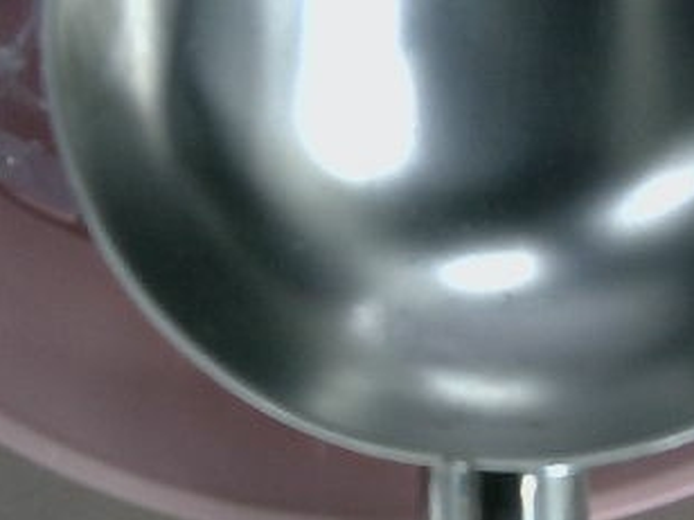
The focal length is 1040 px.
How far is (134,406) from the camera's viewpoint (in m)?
0.151

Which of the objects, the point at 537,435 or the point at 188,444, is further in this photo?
the point at 188,444

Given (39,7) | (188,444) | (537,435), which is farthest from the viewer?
(39,7)

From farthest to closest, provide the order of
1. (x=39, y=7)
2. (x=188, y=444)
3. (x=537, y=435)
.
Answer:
1. (x=39, y=7)
2. (x=188, y=444)
3. (x=537, y=435)

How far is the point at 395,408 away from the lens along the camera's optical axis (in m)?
0.109

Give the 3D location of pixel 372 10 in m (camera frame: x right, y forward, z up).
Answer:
(0.003, 0.116, 0.027)

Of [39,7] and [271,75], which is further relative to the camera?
[39,7]

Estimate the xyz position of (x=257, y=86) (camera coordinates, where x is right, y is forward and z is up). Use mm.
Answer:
(-10, 116, 19)

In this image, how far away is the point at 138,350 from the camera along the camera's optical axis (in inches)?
6.34

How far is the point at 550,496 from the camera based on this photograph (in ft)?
0.343

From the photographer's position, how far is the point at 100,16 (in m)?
0.115

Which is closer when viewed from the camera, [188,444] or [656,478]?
[656,478]

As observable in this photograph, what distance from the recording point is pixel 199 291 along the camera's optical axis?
4.50 inches

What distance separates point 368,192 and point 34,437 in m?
0.061

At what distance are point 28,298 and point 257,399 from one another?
2.63 inches

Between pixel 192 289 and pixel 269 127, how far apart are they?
0.065 feet

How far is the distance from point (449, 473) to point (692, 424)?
26 millimetres

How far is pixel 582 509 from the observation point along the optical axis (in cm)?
10.8

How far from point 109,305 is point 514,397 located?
0.267 feet

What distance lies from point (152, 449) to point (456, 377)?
53 millimetres

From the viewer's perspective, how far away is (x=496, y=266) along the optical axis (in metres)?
0.113

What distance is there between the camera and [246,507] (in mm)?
134

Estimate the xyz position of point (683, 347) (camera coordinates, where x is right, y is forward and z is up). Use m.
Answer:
(0.036, 0.108, -0.009)
